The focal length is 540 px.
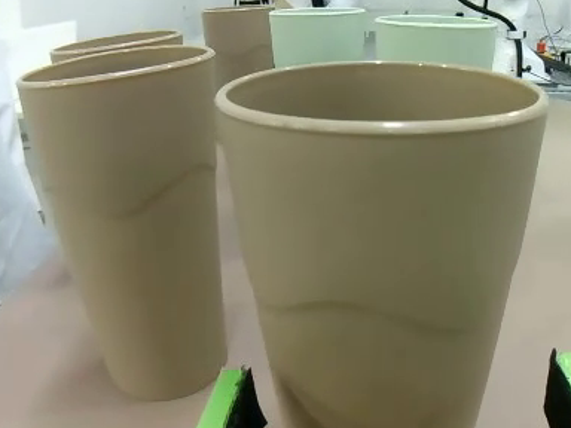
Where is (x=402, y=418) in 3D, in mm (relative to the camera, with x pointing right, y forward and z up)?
(31, 140, -57)

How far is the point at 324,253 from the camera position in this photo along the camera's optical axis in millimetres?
116

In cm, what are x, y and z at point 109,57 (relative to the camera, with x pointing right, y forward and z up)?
(-9.0, 25.6, 7.8)

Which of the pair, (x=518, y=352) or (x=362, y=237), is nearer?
(x=362, y=237)

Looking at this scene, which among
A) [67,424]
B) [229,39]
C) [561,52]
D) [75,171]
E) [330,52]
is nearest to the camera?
[75,171]

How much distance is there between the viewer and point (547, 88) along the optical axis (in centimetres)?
170.9

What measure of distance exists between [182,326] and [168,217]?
56 mm

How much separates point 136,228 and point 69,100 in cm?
5.8

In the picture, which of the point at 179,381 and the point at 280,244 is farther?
the point at 179,381

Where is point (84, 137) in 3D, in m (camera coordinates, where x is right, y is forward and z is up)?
(-0.076, 0.191, 0.028)

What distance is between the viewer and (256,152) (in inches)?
4.49

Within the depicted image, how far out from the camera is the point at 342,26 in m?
0.438

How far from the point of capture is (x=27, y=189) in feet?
1.890

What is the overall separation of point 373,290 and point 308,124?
4.0cm

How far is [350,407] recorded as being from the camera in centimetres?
14.0

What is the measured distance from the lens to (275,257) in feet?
0.412

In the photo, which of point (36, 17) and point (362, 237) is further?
point (36, 17)

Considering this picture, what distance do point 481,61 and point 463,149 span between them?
0.265m

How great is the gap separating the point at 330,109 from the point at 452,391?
9.9 cm

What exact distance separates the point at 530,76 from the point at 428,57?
1623 millimetres

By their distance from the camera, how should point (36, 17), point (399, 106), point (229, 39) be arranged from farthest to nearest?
point (36, 17) → point (229, 39) → point (399, 106)

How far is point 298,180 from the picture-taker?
11.0cm

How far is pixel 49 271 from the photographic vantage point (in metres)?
0.390
